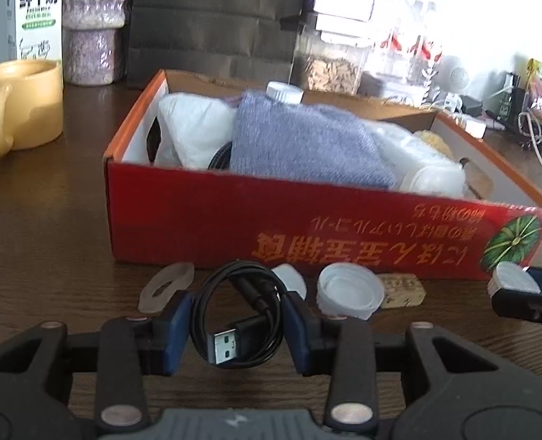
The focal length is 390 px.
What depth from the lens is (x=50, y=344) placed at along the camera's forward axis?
0.253 ft

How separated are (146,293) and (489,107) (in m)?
0.88

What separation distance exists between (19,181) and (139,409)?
311 millimetres

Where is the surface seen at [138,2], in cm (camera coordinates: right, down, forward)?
(-18.9, -31.9, 49.1)

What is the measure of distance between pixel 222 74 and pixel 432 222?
0.44 m

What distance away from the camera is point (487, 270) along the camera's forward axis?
276 millimetres

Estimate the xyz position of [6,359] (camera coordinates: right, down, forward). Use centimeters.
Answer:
(-6.0, 3.3, 7.2)

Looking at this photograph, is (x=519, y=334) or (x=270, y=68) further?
(x=270, y=68)

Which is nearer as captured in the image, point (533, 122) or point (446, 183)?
point (446, 183)

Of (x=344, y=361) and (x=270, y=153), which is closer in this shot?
(x=344, y=361)

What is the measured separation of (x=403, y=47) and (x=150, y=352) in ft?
2.37

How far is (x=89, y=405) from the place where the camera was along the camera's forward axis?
0.493 ft

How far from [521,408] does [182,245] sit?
20.0 cm

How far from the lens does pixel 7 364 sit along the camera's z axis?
7.1cm

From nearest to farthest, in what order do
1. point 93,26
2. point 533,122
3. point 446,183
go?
point 446,183
point 93,26
point 533,122

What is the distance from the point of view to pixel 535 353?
0.22 meters

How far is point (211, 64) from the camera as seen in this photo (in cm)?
56.2

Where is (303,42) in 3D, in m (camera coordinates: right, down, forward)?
(0.054, -0.275, 0.571)

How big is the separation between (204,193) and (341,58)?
47.4 cm

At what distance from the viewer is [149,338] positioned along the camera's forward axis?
3.72 inches

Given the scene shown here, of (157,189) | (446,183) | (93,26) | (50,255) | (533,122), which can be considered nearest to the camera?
(157,189)

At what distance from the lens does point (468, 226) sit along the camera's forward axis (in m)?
0.24

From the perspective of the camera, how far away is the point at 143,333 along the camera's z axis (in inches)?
3.74
